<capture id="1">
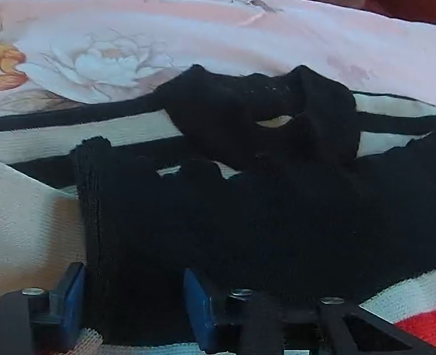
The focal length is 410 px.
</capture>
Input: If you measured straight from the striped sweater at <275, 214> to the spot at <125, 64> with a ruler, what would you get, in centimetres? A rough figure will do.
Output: 15 centimeters.
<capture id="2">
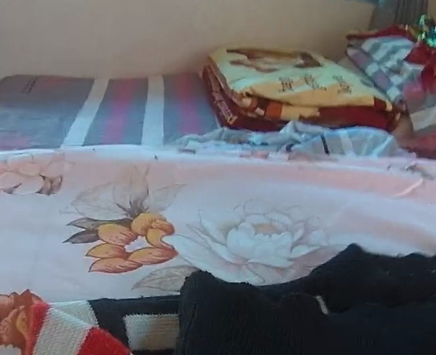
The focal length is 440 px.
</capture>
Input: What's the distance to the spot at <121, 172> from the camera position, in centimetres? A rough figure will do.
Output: 35 centimeters.
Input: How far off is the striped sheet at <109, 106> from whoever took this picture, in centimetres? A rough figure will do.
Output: 136 centimeters.
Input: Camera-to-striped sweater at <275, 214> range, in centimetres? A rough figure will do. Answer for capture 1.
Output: 20 centimeters.
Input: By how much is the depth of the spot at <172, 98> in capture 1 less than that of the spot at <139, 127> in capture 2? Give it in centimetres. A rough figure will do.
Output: 95 centimeters.
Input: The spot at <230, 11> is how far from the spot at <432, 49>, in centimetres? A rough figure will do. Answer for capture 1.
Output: 32 centimeters.
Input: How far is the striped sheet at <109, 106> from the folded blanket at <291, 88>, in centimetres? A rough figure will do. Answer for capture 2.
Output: 56 centimeters.
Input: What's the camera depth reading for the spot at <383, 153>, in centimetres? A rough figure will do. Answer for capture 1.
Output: 28 centimeters.
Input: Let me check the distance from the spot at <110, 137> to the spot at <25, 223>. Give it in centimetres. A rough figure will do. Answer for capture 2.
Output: 87 centimeters.
